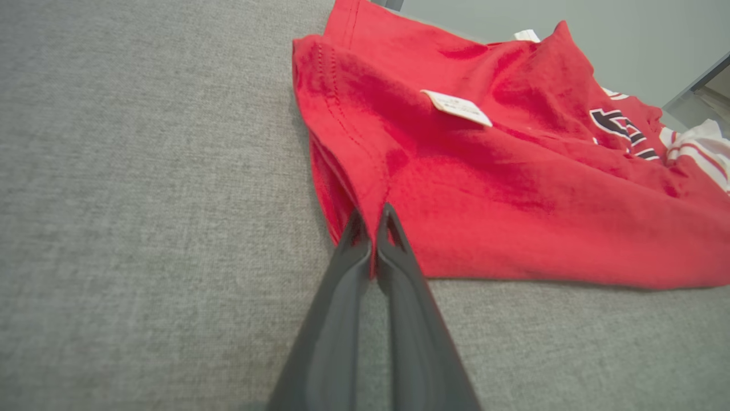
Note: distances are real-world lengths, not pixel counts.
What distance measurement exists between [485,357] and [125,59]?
0.196 metres

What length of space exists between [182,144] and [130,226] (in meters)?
0.036

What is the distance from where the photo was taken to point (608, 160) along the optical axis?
171 millimetres

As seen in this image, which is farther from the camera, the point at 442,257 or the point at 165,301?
the point at 442,257

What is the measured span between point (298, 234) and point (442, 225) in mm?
59

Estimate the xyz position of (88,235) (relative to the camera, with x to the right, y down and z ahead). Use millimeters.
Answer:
(-83, 12, 80)

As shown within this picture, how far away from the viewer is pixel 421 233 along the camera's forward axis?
11.1cm

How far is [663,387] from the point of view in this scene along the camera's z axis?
0.112 metres

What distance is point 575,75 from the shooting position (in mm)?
200

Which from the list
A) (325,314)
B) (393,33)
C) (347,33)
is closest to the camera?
(325,314)

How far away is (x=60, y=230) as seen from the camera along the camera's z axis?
0.256ft

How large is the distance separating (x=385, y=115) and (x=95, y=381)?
5.20 inches

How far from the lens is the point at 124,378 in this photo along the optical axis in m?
0.066

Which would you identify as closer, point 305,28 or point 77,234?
point 77,234

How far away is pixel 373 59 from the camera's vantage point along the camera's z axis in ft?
0.584

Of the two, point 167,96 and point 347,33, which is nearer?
point 167,96

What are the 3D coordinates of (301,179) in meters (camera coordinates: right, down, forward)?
(-0.026, -0.007, 0.113)

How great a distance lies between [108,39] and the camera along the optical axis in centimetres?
12.7

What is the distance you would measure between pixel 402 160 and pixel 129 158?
10.6 centimetres

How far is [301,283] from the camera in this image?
0.091m

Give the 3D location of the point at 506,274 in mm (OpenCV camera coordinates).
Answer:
(60, 33, 116)

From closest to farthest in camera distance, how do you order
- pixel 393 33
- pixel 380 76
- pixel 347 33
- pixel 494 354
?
pixel 494 354 < pixel 380 76 < pixel 347 33 < pixel 393 33

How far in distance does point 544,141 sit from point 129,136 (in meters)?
0.207
